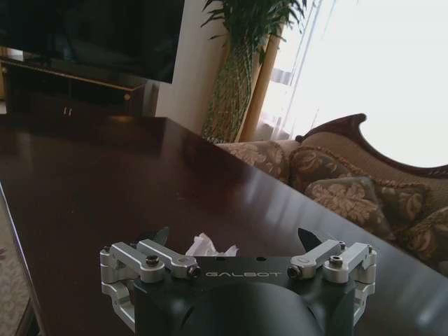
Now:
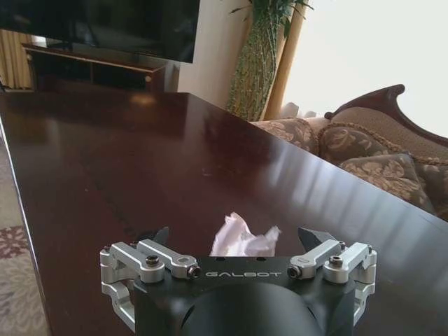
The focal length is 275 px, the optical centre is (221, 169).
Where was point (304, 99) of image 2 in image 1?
[278, 121]
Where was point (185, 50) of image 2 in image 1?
[165, 69]
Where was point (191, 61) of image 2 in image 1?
[170, 82]
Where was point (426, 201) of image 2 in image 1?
[383, 221]
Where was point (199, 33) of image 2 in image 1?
[179, 56]
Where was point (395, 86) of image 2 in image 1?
[357, 114]
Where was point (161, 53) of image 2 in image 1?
[141, 73]
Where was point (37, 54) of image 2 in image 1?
[13, 68]
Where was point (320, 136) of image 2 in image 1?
[291, 158]
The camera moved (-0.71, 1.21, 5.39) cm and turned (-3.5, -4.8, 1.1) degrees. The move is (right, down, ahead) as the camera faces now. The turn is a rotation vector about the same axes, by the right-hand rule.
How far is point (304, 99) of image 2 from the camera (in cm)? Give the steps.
Same point in image 1: (278, 121)
Lens distortion: small
Corrected for the turn = (278, 121) rotated by (3.5, 4.8, -1.1) degrees = (302, 101)
Parallax in x = 302 - 304 = -2 px, too small to triangulate
Depth by eye: about 253.2 cm
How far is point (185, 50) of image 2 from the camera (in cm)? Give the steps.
Same point in image 1: (165, 69)
Lens distortion: small
Corrected for the turn = (165, 69) rotated by (3.5, 4.8, -1.1) degrees = (186, 52)
Parallax in y = 52 - 50 = 2 px, too small to triangulate
Depth by eye: about 221.7 cm
